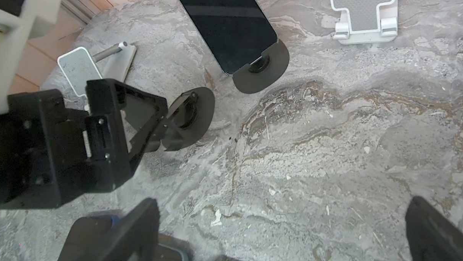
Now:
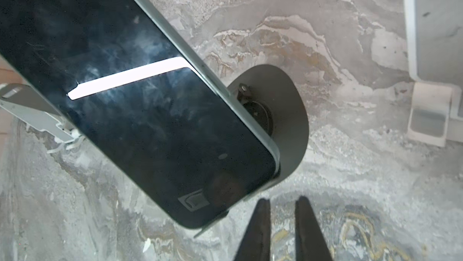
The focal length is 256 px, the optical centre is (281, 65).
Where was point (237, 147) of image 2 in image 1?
[261, 30]
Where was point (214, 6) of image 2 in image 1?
hidden
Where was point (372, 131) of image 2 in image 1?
[320, 51]
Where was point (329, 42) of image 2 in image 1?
[301, 23]
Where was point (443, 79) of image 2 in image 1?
[342, 5]
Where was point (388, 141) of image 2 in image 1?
[327, 53]
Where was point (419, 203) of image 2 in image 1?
[339, 71]
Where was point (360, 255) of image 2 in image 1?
[312, 99]
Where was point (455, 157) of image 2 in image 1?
[353, 52]
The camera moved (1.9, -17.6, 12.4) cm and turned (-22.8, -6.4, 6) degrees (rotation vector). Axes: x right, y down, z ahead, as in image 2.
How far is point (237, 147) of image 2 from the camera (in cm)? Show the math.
In image 1: (261, 30)
Lens distortion: small, but non-square pixels can throw off triangulation
Estimated depth ≈ 12.0 cm
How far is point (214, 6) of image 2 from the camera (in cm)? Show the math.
In image 1: hidden, so can't triangulate
Estimated depth ≈ 24.7 cm
